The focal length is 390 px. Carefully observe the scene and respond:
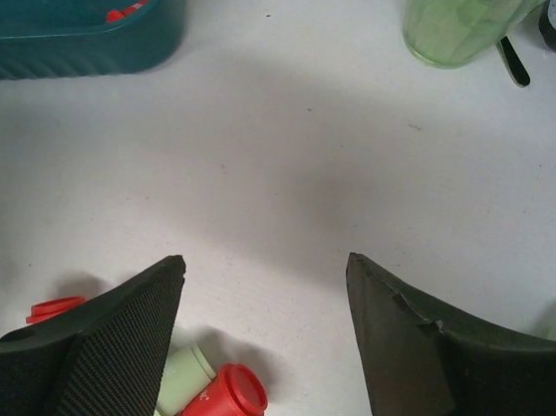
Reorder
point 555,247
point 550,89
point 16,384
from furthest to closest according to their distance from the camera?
point 550,89
point 555,247
point 16,384

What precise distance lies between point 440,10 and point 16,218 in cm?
30.3

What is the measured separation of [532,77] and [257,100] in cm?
19.5

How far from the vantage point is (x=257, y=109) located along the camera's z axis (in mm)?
280

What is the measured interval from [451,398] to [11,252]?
287 millimetres

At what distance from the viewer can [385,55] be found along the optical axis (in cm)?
28.8

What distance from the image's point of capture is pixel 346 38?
29.2 cm

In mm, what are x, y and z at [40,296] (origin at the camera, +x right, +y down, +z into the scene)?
(-158, 58, 251)

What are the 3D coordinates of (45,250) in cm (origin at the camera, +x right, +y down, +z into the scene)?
(-15.8, 2.9, 25.8)

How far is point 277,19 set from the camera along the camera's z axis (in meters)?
0.298

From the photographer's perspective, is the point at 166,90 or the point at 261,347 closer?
the point at 261,347

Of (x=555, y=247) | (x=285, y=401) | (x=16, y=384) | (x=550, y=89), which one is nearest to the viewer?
(x=16, y=384)

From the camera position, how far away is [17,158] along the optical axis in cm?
27.5

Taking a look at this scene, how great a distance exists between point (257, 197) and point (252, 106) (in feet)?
0.220

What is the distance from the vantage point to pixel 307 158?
270mm

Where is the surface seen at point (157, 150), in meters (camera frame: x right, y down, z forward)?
(-0.085, -0.040, 0.274)

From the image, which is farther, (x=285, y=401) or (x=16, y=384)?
(x=285, y=401)

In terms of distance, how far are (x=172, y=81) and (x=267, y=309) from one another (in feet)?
0.581

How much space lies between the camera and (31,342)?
0.067m

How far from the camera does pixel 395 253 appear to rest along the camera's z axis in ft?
0.830

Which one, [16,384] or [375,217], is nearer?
[16,384]

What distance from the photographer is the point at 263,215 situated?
0.261 metres
